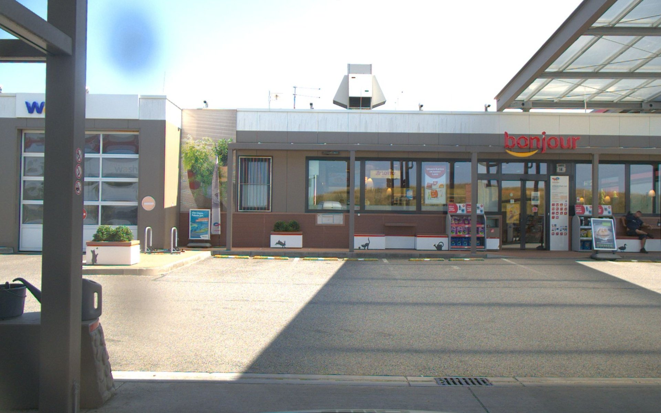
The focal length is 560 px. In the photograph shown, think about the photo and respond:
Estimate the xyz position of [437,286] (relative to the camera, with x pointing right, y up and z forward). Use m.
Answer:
(1.99, -1.55, 10.89)

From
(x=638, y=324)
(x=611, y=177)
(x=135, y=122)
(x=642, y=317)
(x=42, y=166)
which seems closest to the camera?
(x=42, y=166)

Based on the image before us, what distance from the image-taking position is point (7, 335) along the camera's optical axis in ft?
13.3

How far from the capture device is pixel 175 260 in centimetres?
1338

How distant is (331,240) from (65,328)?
47.7 feet

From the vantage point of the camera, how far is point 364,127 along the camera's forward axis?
1834 cm

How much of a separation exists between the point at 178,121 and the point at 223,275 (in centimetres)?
772

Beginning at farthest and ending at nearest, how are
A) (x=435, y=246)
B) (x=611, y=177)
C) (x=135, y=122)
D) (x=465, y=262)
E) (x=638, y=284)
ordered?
(x=611, y=177)
(x=435, y=246)
(x=135, y=122)
(x=465, y=262)
(x=638, y=284)

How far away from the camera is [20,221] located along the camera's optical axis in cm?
1663

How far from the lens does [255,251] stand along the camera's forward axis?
53.8ft

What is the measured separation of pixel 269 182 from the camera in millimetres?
18224

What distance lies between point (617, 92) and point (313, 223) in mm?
10897

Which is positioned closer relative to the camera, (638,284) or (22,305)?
(22,305)

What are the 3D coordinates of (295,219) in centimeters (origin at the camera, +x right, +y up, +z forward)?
(-133, -50, 1821)

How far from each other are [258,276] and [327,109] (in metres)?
7.93

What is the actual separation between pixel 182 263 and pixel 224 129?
248 inches

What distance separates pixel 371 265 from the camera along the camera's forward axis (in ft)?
47.5

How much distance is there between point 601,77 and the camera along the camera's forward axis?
15.7 metres

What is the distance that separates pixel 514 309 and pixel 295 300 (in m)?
3.44

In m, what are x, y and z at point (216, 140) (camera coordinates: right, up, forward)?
(-3.91, 1.95, 18.23)

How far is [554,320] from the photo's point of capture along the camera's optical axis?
762 centimetres

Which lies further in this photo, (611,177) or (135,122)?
(611,177)

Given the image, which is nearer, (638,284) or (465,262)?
(638,284)
